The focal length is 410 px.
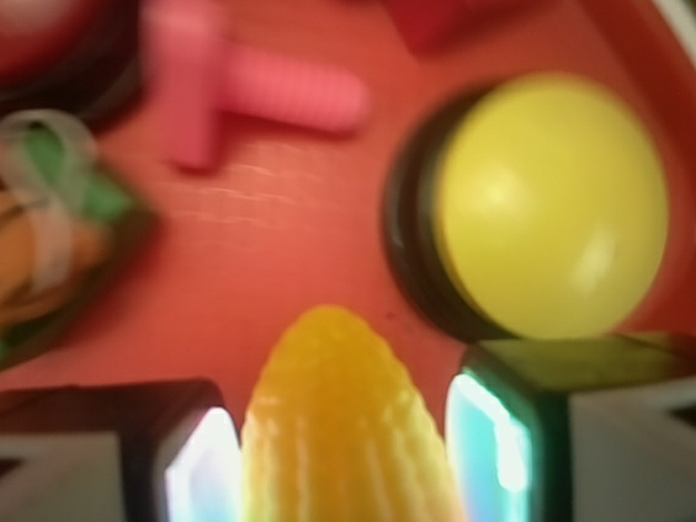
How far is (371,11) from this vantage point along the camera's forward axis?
0.431 feet

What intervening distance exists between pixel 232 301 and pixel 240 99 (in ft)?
0.199

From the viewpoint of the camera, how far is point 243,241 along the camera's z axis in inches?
5.06

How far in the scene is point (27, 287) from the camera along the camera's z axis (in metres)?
0.080

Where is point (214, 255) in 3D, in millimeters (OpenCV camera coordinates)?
(-42, -2, 127)

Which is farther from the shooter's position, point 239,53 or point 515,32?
point 515,32

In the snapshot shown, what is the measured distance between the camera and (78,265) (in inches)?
3.43

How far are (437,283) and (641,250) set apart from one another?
0.057m

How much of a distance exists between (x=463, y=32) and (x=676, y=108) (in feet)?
0.291

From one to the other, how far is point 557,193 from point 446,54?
65 mm

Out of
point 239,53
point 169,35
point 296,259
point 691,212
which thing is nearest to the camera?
point 169,35

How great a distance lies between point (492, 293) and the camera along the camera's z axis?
10.6 cm

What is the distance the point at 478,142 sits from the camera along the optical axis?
0.340 feet

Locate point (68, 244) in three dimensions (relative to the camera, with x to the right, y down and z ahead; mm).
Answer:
(-60, -4, 83)

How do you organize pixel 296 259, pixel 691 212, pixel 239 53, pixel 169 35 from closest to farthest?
pixel 169 35, pixel 239 53, pixel 296 259, pixel 691 212

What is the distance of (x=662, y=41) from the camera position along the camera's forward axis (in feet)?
0.444

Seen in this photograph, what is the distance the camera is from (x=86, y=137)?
0.393ft

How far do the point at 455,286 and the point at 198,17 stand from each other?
0.089 metres

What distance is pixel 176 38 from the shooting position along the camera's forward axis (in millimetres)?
86

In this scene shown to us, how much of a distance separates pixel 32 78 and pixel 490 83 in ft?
0.450

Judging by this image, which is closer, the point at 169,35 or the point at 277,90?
the point at 169,35

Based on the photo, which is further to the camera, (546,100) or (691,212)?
(691,212)

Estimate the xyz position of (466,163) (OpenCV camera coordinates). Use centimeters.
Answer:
(3.0, -2.5, 10.4)
